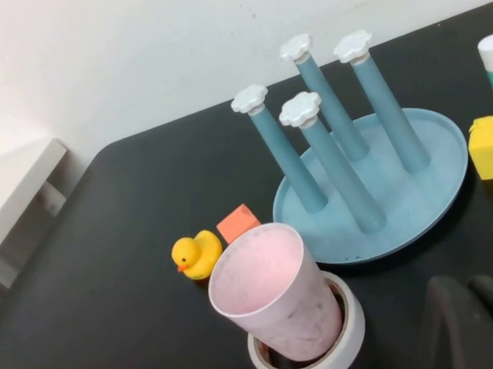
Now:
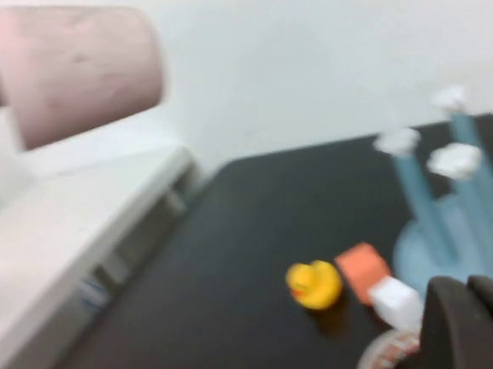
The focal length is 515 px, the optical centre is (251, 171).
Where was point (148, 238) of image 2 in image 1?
[34, 240]
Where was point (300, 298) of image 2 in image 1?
[187, 272]
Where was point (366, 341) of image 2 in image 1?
hidden
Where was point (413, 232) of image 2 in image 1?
[282, 187]
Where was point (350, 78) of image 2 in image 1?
[211, 41]
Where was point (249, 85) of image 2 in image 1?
[111, 62]
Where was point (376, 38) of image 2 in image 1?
out of view
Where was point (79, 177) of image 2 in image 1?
out of view
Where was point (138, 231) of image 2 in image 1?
[21, 234]
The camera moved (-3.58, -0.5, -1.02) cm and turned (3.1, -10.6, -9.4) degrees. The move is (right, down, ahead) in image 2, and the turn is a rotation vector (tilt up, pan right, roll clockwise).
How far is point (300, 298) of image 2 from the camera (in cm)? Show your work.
In image 1: (187, 272)
Lens distortion: small
With the camera's turn undone = (187, 272) rotated by (-3.1, 10.6, 9.4) degrees = (264, 296)
Shift in x = 264 - 300 = -36 px
Pixels from centre = 264 - 251 = 13 px
Depth = (focal length · move right - pixels from centre · move ahead) / shift = (515 · (-3.58) - 13 · (-1.02)) / (-36) = (-1843.7 - (-13.26)) / (-36) = -1830.44 / (-36) = 50.8 cm
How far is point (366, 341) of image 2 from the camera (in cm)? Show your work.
In image 1: hidden, so can't triangulate
Estimated depth ≈ 45.1 cm
